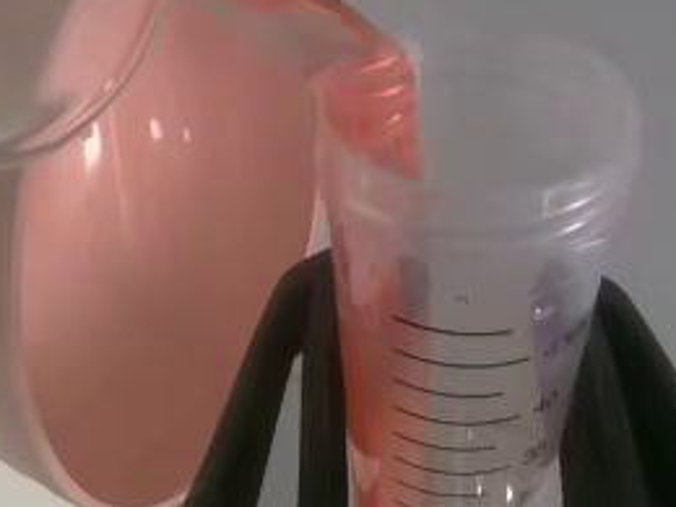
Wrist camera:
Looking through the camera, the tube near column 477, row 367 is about 11 centimetres away.
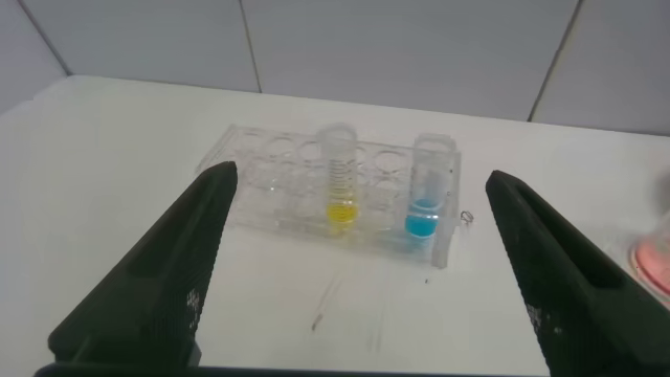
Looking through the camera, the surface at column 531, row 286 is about 9 centimetres away.
